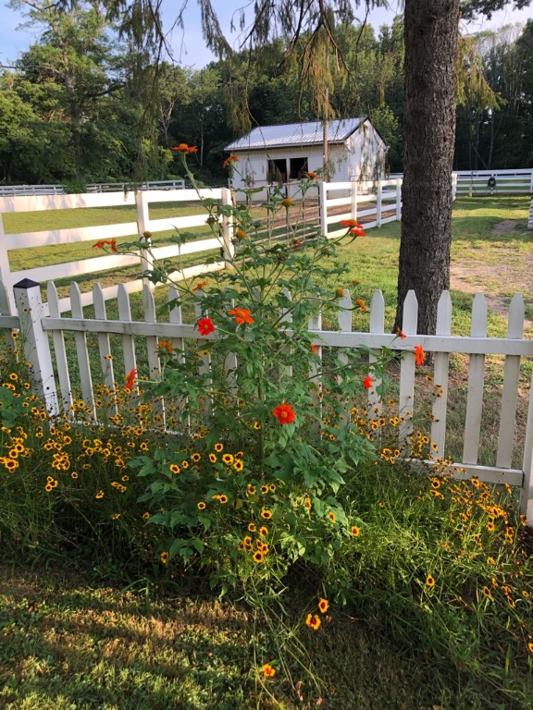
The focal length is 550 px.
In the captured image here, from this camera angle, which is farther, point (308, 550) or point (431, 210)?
point (431, 210)

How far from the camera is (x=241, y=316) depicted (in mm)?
1789

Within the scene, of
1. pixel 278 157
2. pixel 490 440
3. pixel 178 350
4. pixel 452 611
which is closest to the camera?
pixel 452 611

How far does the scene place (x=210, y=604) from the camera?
6.79ft

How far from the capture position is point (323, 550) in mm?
2012

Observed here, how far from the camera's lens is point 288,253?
2.42 meters

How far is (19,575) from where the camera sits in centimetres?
225

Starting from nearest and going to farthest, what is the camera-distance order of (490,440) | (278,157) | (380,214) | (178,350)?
(178,350) → (490,440) → (380,214) → (278,157)

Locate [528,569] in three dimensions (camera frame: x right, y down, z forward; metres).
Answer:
(1.04, 0.85, 2.17)

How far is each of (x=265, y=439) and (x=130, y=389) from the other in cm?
61

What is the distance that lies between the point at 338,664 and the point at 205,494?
78 centimetres

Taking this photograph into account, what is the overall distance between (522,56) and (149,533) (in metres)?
43.8

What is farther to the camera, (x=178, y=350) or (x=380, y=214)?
(x=380, y=214)

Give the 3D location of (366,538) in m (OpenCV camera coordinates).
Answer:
(0.39, 0.71, 2.11)

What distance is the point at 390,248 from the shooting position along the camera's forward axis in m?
10.5

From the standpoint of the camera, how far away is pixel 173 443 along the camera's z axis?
226 cm

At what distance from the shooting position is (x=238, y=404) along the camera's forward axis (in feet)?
8.30

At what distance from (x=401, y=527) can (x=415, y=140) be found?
2.84 metres

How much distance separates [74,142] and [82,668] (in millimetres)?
40712

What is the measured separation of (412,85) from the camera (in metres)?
3.82

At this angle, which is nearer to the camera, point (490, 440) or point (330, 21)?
point (490, 440)

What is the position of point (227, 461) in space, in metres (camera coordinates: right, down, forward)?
(-0.14, 0.39, 2.02)

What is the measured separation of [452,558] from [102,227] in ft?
19.6
